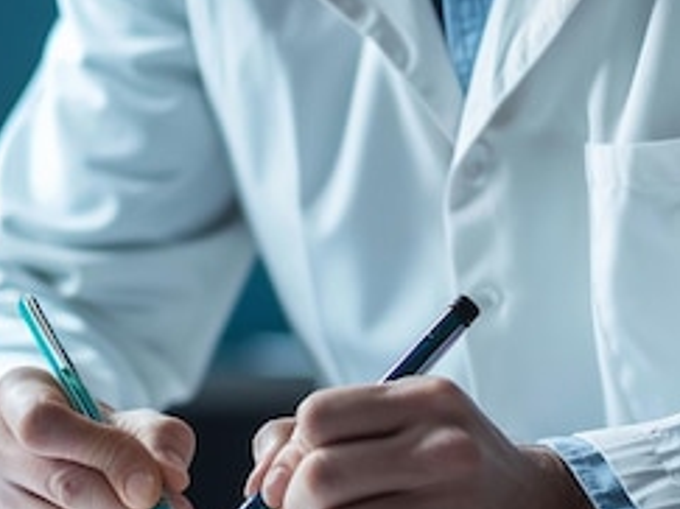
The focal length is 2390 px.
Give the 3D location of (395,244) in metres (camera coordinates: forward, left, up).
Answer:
(1.73, -0.04, 0.01)

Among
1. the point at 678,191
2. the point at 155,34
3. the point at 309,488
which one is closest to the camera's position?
the point at 309,488

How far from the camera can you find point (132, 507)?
4.17ft

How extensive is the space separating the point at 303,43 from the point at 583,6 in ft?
0.83

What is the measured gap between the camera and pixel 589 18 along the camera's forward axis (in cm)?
159

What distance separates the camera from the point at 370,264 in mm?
1742

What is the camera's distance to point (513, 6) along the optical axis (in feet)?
5.28

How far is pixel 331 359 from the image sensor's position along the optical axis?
182 cm

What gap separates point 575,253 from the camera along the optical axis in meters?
1.61

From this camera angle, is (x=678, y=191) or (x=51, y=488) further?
(x=678, y=191)

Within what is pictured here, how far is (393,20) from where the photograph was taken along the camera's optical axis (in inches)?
65.7

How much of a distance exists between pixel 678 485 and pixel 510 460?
93 millimetres

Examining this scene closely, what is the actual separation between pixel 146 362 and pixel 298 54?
277mm

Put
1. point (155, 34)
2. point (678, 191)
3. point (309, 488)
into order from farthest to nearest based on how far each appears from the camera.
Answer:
point (155, 34), point (678, 191), point (309, 488)

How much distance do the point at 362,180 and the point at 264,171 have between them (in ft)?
0.33

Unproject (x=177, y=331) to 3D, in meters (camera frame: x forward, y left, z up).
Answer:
(1.89, 0.13, -0.06)

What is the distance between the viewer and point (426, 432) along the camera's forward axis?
1.17 m

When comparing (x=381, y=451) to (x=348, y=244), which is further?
(x=348, y=244)

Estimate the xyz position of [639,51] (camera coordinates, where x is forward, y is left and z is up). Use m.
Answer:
(1.59, -0.20, 0.14)

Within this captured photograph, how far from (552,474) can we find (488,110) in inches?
17.7

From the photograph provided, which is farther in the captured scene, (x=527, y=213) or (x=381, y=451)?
(x=527, y=213)

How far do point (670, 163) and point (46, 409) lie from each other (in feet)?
1.51

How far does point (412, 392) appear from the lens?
117 cm
